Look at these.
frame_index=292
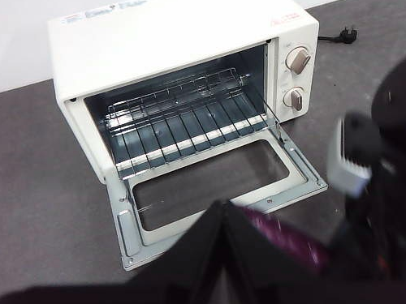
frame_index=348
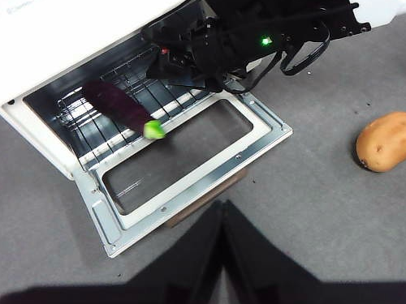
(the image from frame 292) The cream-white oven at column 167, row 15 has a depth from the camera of 21.5 inches.
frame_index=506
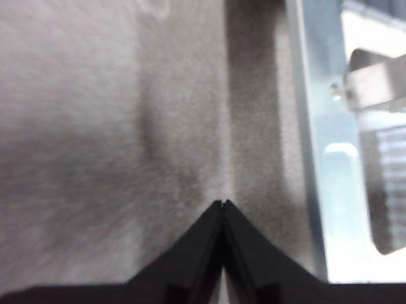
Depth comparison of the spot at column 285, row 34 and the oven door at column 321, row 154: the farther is the spot at column 285, row 34.
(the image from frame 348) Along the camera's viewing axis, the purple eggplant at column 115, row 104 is 21.2 inches out.
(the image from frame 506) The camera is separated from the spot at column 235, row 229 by 4.2 inches.
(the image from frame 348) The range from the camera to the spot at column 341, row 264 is 17.1 inches.
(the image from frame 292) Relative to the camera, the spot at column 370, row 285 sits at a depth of 2.2 inches.
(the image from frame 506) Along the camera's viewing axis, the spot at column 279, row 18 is 7.5 inches out.
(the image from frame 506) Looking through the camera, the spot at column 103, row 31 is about 5.3 inches away.
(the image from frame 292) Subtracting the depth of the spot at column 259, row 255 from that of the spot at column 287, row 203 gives 16.4 inches.
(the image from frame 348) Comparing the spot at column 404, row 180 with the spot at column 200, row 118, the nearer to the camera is the spot at column 404, row 180.
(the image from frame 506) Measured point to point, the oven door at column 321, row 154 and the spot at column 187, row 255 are 2.4 inches apart.
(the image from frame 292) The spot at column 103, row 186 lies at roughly 24.2 inches from the camera.
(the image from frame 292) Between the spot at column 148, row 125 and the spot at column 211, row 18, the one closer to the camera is the spot at column 211, row 18.
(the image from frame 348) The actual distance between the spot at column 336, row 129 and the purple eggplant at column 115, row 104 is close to 12.9 inches.
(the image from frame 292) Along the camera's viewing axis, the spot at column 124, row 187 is 21.6 inches out.
